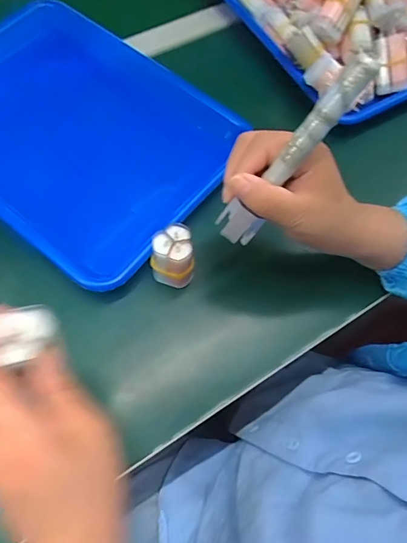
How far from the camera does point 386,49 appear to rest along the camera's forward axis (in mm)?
513

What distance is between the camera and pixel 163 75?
19.05 inches

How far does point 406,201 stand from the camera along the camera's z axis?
38.8cm

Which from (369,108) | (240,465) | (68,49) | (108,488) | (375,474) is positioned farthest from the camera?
(68,49)

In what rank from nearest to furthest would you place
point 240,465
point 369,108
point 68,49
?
1. point 240,465
2. point 369,108
3. point 68,49

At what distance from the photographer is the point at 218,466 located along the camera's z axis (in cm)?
46.7

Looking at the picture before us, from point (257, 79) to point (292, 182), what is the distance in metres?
0.32

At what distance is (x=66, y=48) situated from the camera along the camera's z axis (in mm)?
518

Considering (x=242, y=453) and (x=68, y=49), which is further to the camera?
(x=68, y=49)

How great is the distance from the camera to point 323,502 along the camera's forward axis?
0.887 ft

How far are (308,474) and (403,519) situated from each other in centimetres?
11.3

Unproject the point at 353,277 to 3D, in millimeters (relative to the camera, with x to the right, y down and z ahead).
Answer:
(145, 6, 404)

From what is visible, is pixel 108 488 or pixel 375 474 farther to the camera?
pixel 375 474

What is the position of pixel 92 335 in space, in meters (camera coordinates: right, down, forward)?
(-0.120, 0.069, 0.453)

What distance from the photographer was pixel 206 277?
0.43 meters

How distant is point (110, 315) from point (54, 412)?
22.2 cm

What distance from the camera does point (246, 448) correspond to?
42.4cm

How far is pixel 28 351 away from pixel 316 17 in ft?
1.58

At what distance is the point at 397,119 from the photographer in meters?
0.53

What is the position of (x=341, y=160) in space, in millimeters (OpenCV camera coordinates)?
(180, -144, 545)

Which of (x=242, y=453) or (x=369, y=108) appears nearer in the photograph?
(x=242, y=453)

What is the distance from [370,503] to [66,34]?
1.868 ft
